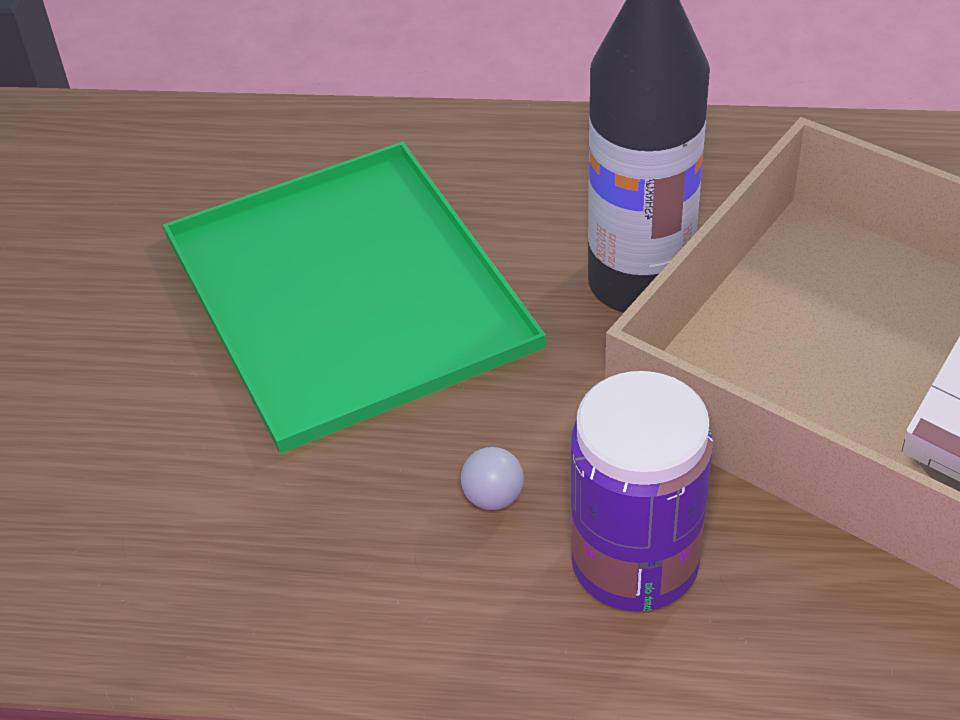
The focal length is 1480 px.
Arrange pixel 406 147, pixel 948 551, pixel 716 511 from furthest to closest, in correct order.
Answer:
pixel 406 147
pixel 716 511
pixel 948 551

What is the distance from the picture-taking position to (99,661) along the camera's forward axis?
884 millimetres

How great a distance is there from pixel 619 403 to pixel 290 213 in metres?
0.415

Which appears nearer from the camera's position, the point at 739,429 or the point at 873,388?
the point at 739,429

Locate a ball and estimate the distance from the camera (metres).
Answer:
(492, 478), 0.918 metres

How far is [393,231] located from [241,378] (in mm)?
177

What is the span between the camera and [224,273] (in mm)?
1101

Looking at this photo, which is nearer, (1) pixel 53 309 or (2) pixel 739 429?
(2) pixel 739 429

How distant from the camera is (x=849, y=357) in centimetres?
101.6

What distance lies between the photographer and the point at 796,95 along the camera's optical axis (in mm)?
2406

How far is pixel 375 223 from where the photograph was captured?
44.49 inches

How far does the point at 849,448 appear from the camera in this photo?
2.859 feet

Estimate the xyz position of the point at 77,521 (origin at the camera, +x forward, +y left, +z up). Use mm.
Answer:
(955, 259, -104)

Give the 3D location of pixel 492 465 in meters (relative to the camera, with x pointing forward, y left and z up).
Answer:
(0.920, -0.008, -0.066)

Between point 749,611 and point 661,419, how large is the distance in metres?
0.153

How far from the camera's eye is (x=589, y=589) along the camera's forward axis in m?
0.890

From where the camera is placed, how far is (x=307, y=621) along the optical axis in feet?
2.941

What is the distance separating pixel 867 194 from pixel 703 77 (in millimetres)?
214
